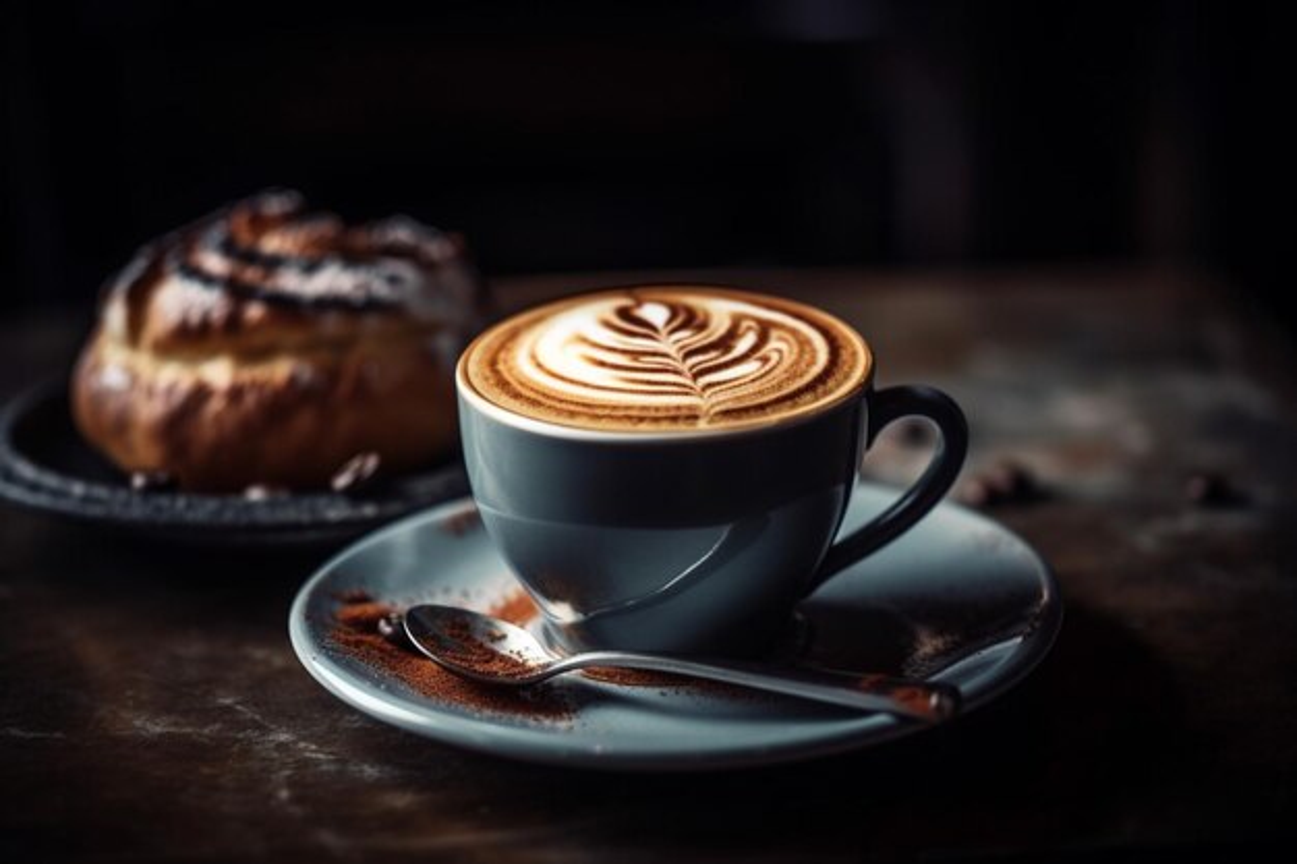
i need the depth for the coffee cup at (680,461)
Spell it out. Answer: Forty-five centimetres
Grasp planning: width of the coffee cup at (680,461)? Spell it out. Answer: Ten centimetres
Distance between the cinnamon roll at (280,349) and the metal spoon at (535,664) please
Spell it out. Answer: Seventeen centimetres
Tell me how long the saucer at (630,726) is, end to end. Spell it out. Answer: Sixteen centimetres
Give me the longest visible dimension of the coffee crema at (668,361). Spell it out. Answer: Nine centimetres
